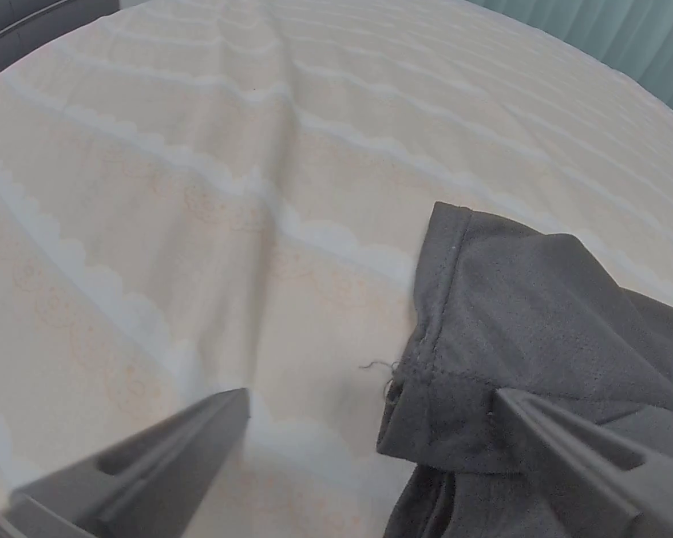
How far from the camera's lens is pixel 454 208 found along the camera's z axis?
0.445ft

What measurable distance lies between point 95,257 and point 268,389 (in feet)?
0.32

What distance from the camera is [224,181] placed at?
5.60 inches

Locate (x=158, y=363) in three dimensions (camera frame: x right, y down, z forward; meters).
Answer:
(-0.063, 0.034, 0.095)

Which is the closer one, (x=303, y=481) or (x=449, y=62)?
(x=303, y=481)

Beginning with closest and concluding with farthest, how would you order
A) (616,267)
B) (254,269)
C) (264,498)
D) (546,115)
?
(264,498) < (254,269) < (616,267) < (546,115)

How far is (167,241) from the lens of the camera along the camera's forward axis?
0.12 meters

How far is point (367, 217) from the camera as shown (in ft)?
0.46

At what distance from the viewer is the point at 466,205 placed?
5.95 inches

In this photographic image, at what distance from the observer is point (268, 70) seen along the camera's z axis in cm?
20.8

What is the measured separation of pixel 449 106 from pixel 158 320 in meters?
0.25

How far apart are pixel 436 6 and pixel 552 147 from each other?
0.59 metres

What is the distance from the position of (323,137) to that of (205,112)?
83mm

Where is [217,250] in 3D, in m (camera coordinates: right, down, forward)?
(-0.050, -0.007, 0.121)

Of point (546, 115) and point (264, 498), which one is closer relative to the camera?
point (264, 498)

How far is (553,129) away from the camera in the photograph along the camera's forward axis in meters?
0.23

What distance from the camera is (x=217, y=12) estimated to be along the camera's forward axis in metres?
0.32

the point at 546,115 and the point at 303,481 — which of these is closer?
the point at 303,481

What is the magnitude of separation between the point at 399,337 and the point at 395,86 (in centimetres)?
21.2

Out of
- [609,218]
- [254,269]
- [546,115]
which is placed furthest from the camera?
[546,115]

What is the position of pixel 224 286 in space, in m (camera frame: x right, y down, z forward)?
(-0.043, 0.007, 0.113)

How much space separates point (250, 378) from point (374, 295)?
0.06 m

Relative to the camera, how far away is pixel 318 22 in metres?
0.32
